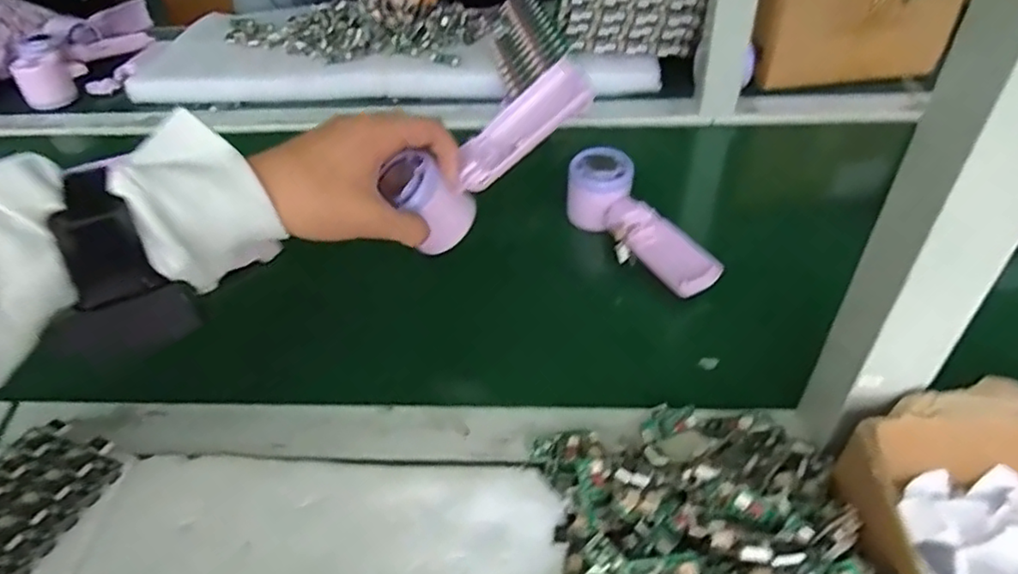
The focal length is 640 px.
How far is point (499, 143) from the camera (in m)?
0.41
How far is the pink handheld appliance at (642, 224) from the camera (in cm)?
55.1
